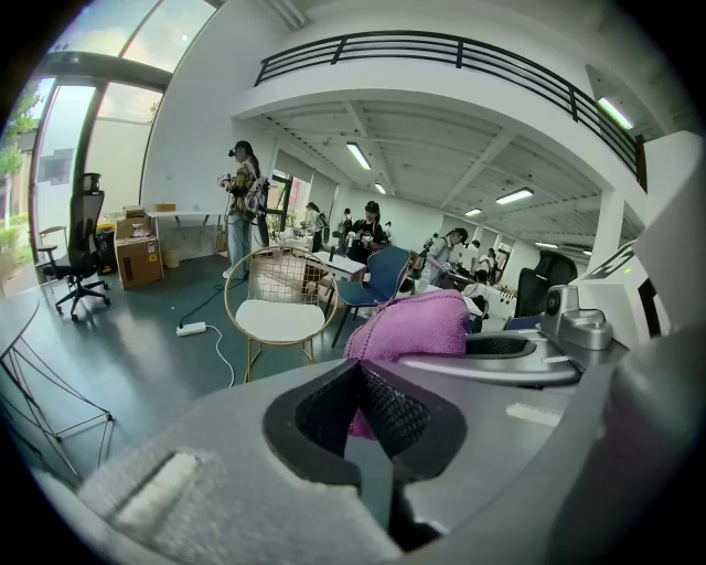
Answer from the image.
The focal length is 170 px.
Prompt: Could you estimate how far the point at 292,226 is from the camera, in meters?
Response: 4.579 m

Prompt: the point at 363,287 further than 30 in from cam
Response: yes

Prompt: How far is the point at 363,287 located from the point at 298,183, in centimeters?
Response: 417.5 cm

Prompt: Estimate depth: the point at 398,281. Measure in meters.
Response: 1.167 m

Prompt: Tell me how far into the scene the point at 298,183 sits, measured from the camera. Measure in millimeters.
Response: 4084 mm

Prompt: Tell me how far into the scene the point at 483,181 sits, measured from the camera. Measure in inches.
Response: 105.8 in

